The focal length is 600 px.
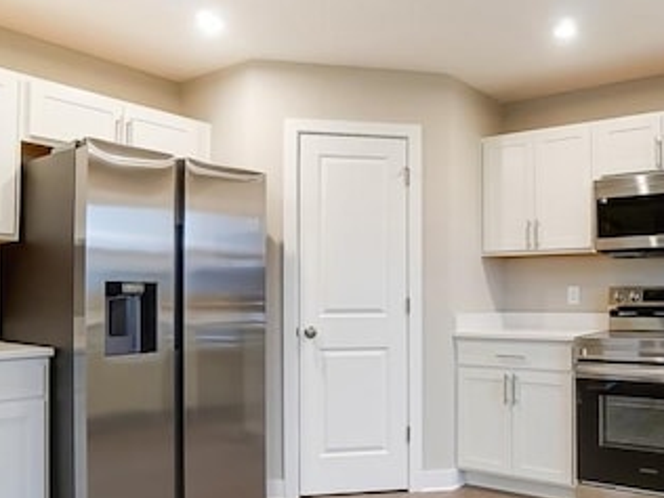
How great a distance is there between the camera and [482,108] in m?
3.94

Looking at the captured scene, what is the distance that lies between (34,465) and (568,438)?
248 cm

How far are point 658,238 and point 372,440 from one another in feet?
6.44

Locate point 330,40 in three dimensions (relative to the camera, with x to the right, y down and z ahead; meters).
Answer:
(0.03, -1.08, 3.36)

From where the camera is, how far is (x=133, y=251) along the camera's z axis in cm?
292

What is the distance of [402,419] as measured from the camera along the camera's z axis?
345cm

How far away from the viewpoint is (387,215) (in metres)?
3.59

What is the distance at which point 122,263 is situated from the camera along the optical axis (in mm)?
2887

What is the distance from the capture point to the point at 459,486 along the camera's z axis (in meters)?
3.42

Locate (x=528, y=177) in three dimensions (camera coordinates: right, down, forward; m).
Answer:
(1.22, -0.44, 3.60)

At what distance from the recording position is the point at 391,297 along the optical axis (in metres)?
3.53

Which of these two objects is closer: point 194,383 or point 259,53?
point 194,383

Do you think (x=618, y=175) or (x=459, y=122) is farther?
(x=459, y=122)

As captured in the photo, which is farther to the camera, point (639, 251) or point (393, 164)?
point (393, 164)

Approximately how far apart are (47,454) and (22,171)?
129cm

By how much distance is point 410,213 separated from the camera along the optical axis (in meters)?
3.59

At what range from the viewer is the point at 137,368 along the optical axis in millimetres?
2870

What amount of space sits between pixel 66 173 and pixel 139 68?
1291 mm

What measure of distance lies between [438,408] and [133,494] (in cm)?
163

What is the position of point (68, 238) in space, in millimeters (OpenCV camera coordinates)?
(-1062, -26, 2851)

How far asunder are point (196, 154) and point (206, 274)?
38.9 inches
